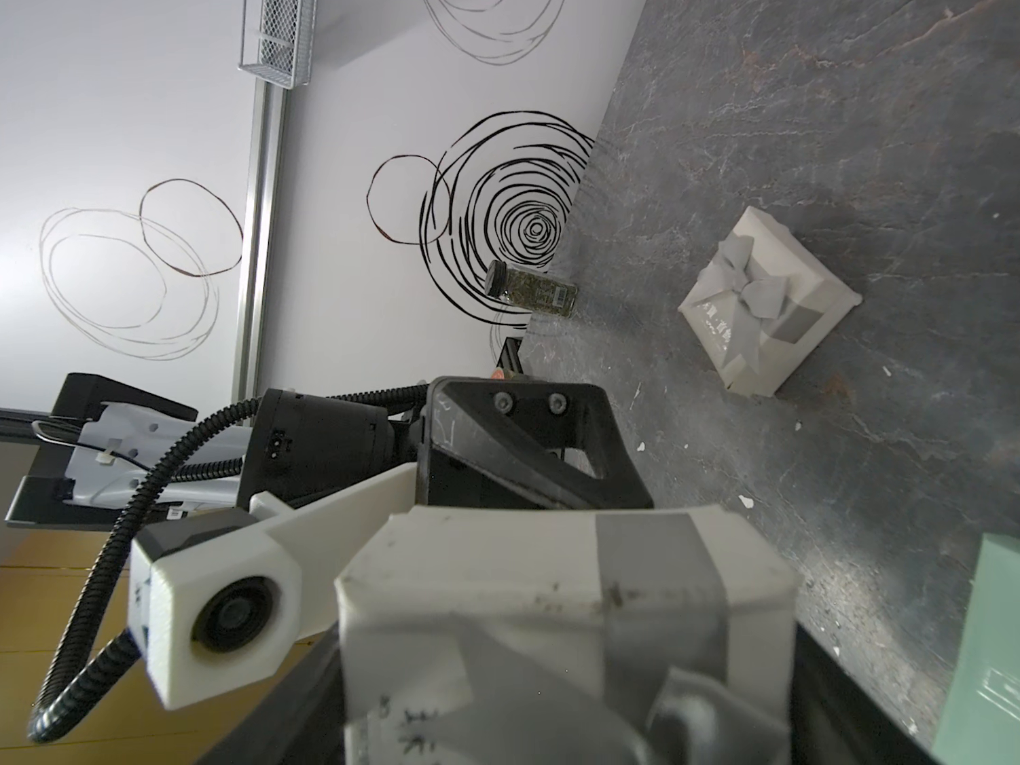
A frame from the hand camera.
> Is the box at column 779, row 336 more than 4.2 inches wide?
Nope
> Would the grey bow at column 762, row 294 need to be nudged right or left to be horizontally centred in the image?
Left
